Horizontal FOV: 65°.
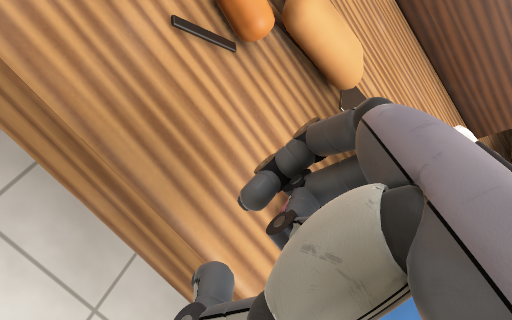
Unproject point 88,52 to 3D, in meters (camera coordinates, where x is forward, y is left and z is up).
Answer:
(0.175, 0.073, 0.047)

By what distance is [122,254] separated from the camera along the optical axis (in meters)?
0.923

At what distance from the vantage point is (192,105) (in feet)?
0.694

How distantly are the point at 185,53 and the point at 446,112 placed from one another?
47.6 cm

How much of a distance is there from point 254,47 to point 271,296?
209mm

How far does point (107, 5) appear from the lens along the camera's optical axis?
0.626 ft

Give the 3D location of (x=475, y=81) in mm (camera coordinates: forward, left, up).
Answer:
(585, -320, 115)

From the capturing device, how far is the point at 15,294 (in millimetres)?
748

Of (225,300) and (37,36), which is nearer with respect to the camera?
(225,300)

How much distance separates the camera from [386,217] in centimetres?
7.8

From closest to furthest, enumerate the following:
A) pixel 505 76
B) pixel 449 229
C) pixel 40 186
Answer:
pixel 449 229 < pixel 505 76 < pixel 40 186

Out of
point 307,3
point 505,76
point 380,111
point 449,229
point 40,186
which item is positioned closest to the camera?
point 449,229

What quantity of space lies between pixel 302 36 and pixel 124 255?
2.575ft

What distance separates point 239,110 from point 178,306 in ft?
2.832

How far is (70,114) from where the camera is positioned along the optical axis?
0.162 m

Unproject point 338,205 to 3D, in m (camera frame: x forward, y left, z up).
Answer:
(0.084, -0.017, -0.010)

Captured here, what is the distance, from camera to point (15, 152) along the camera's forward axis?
824 millimetres

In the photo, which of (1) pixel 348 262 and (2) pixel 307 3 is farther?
(2) pixel 307 3

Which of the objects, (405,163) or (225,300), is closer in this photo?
(405,163)

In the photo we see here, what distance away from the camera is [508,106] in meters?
0.590

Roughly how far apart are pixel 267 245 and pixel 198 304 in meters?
0.110

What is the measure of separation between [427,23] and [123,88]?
1.660 ft

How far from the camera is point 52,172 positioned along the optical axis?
0.189 meters
